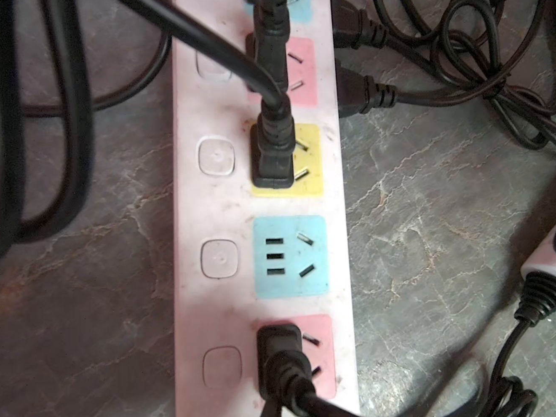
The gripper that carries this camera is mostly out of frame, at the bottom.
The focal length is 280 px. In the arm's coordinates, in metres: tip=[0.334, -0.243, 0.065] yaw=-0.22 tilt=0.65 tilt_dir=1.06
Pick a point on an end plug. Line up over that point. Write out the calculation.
End plug: pixel (278, 355)
Going straight down, the gripper lands at: (291, 407)
Offset right in the image ≈ -0.003 m
Offset up in the image ≈ 0.014 m
Image right, in the arm's axes = (cos(yaw), sin(yaw)) = (cos(-0.22), sin(-0.22)) = (0.976, -0.218)
Image up, in the arm's axes = (-sin(yaw), cos(yaw)) = (0.218, 0.976)
Move = offset right * image right + offset up * image up = -0.003 * (0.976, -0.218) + 0.014 * (0.218, 0.976) = (0.000, 0.014) m
Goal = tip + move = (0.334, -0.243) + (0.000, 0.014) = (0.334, -0.229) m
Length of the move = sqrt(0.000^2 + 0.014^2) = 0.014 m
Lined up before the move (within 0.02 m)? 0.014 < 0.02, so yes
